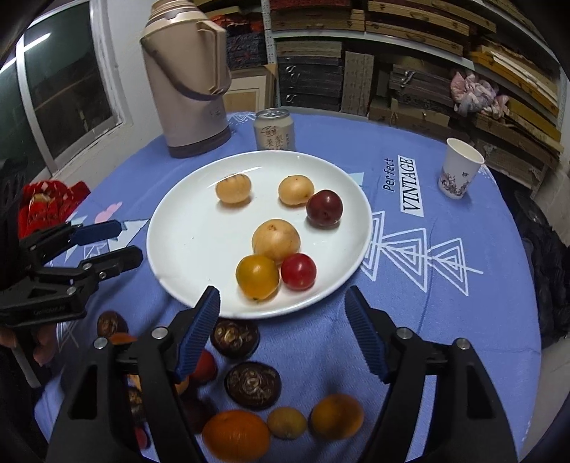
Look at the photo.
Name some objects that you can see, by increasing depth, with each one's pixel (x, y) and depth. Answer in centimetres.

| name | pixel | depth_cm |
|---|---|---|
| red tomato | [206, 370] | 14.0 |
| yellow orange fruit | [258, 276] | 17.2 |
| red tomato | [298, 271] | 18.0 |
| small potato | [276, 239] | 19.4 |
| white paper cup | [462, 162] | 22.7 |
| white plate | [195, 242] | 24.4 |
| small potato | [295, 190] | 25.7 |
| small potato | [236, 188] | 25.8 |
| beige drink can | [274, 128] | 29.9 |

